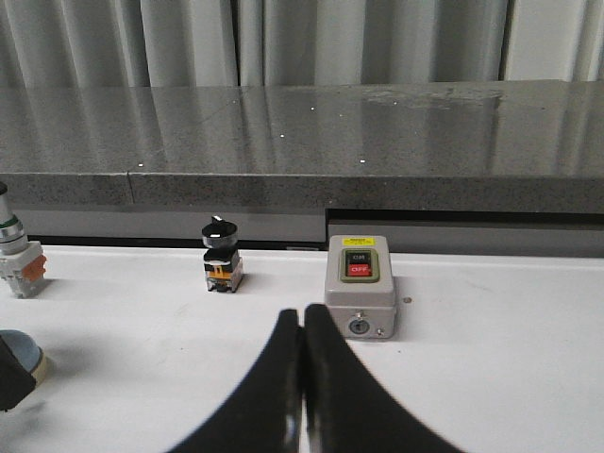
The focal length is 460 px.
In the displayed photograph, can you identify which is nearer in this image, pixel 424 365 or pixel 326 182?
pixel 424 365

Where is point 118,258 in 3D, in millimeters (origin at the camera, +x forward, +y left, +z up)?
(543, 210, -49)

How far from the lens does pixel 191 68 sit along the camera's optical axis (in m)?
1.105

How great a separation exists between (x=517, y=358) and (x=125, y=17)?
104.0 cm

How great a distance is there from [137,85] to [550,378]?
3.448 feet

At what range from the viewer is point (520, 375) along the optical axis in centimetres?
35.4

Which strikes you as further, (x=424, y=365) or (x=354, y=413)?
(x=424, y=365)

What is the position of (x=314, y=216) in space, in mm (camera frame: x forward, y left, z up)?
(528, -18, -1)

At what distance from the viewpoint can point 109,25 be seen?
42.86 inches

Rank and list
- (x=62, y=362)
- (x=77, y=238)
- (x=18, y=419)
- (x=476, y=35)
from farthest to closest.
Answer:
(x=476, y=35) > (x=77, y=238) > (x=62, y=362) > (x=18, y=419)

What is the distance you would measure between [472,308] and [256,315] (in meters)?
0.200

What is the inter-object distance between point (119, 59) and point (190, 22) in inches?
8.12

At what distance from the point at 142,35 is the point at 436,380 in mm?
1015

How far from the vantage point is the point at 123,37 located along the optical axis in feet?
3.496

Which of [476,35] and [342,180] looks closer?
[342,180]

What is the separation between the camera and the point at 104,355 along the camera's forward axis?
15.44 inches

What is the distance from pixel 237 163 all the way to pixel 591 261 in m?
0.401

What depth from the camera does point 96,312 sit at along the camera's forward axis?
0.447 m

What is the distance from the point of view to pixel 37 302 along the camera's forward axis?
46.6 centimetres

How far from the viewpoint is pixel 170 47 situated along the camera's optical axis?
107.9 cm

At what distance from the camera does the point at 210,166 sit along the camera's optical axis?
1.763 feet

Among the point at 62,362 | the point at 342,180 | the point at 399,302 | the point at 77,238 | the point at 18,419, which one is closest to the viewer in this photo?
the point at 18,419

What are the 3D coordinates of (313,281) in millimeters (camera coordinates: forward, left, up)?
(482, -15, -69)
